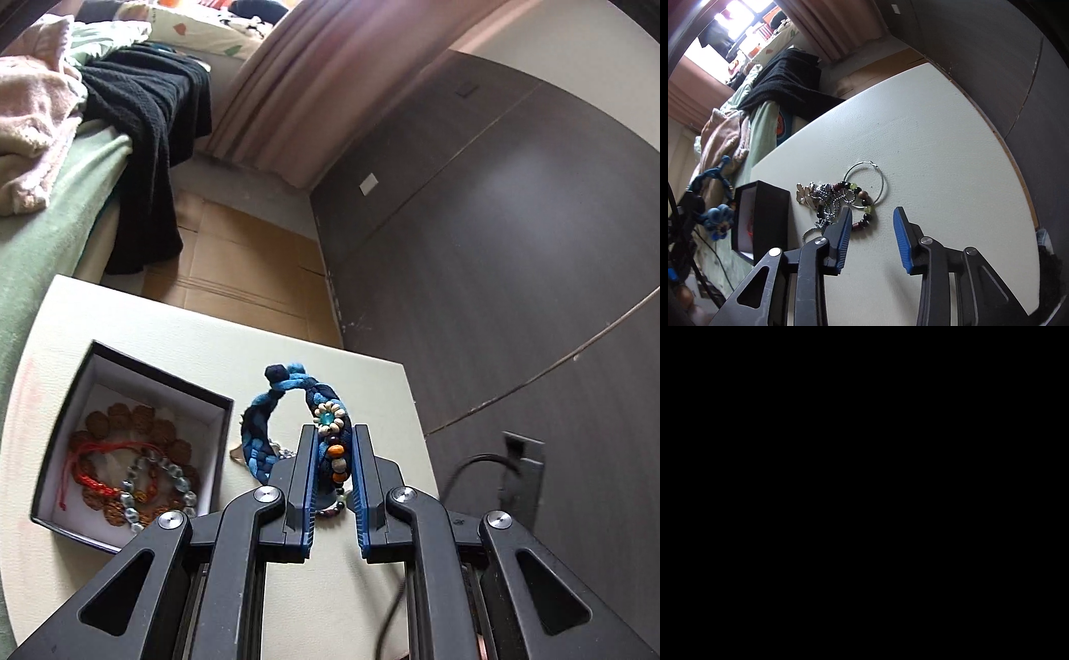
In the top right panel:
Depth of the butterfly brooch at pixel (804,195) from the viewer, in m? 0.182 metres
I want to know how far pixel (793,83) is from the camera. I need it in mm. 567 millimetres
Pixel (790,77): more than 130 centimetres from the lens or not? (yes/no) no
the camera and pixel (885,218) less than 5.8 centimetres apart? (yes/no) no
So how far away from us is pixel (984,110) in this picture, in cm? 51.1 centimetres
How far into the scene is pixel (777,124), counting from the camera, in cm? 48.1 centimetres
